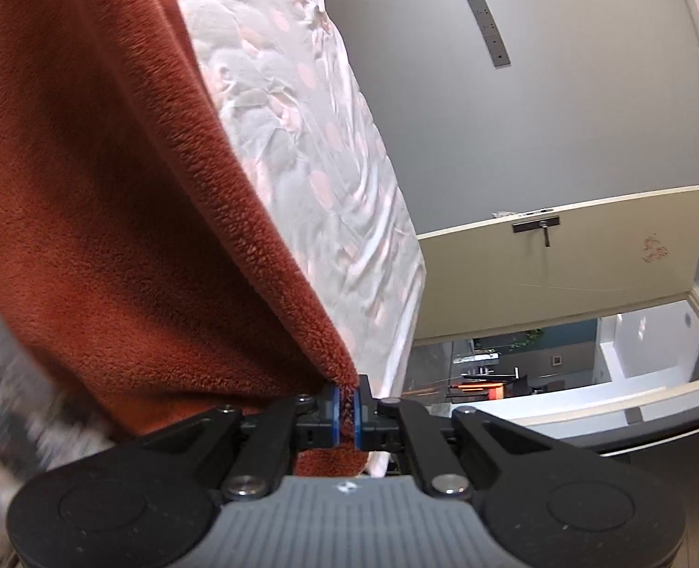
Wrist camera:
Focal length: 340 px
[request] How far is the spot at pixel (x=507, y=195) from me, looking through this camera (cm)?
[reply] 161.7 cm
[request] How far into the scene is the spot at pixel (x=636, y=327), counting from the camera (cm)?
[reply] 323.5 cm
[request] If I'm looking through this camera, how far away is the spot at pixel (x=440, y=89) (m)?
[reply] 1.466 m
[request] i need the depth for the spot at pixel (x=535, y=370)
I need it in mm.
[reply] 4495 mm
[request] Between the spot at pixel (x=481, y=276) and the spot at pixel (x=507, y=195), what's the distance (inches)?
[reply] 17.8 in
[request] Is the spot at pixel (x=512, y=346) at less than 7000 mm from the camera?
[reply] yes
